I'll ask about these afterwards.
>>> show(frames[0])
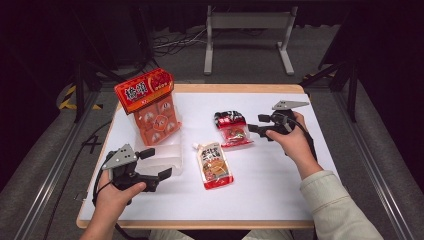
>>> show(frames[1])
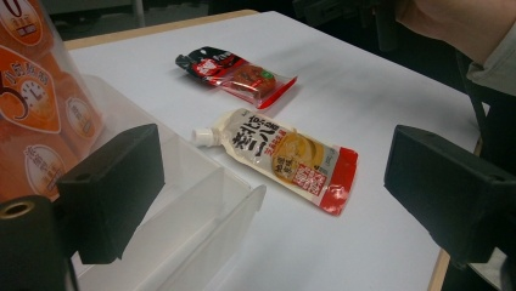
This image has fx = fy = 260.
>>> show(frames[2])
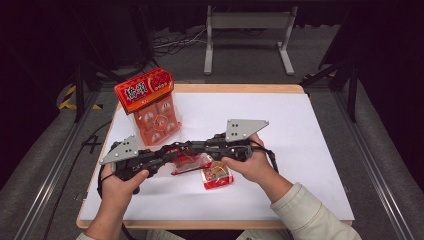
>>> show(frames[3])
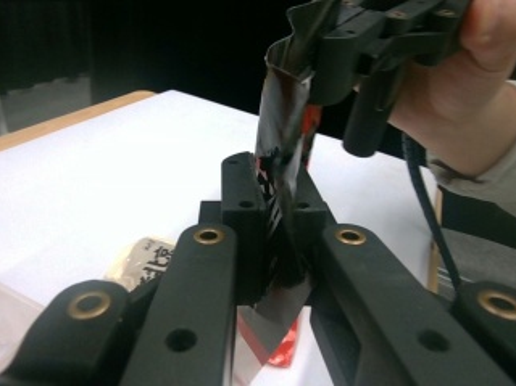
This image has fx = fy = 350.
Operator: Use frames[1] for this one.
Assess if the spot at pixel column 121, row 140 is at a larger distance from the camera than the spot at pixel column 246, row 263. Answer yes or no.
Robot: no
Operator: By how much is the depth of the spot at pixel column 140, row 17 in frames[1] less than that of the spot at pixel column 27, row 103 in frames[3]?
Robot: 303mm
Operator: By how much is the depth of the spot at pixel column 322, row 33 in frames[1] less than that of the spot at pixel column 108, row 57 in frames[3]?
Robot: 815mm
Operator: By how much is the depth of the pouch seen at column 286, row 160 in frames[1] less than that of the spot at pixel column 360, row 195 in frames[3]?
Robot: 198mm
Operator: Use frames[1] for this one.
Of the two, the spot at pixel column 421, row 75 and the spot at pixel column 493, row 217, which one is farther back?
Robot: the spot at pixel column 421, row 75
